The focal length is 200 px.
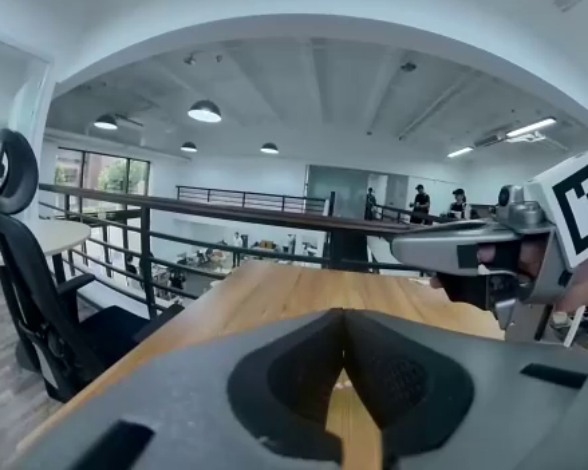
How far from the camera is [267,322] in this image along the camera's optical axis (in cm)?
56.9

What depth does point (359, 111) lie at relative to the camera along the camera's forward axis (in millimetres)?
4840

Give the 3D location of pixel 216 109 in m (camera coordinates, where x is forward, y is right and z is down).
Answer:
(2.806, -1.287, -1.891)

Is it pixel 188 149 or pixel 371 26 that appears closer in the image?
pixel 371 26

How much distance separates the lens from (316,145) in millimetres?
6546

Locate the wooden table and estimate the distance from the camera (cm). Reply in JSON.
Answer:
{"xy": [300, 288], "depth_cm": 78.3}

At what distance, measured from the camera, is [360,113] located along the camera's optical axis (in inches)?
193.42

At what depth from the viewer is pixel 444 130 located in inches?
169.97

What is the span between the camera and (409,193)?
6420 millimetres

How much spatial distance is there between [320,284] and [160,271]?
7120 mm

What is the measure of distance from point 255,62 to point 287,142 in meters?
3.402

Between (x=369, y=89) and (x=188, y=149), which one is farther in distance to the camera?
(x=188, y=149)

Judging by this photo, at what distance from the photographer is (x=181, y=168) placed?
752.9cm

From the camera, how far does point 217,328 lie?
0.528 m

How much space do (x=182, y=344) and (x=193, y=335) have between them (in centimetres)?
3.9

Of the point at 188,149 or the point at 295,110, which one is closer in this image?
the point at 295,110

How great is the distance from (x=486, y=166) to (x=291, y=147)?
6979 millimetres

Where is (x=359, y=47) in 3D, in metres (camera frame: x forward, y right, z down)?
(2.431, 0.935, -3.145)
